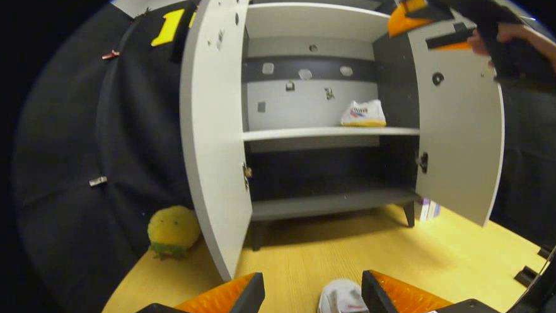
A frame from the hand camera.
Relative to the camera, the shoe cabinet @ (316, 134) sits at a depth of 43.0 cm.
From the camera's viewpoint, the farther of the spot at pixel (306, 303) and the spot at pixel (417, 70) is the spot at pixel (417, 70).
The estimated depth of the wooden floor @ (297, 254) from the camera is 45.5 cm.
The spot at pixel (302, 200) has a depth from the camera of 51.2 cm.
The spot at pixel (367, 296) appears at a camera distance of 10.2 cm.
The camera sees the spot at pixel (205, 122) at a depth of 23.3 cm.
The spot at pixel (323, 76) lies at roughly 67.9 cm from the camera.
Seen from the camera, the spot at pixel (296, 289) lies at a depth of 32.9 cm.
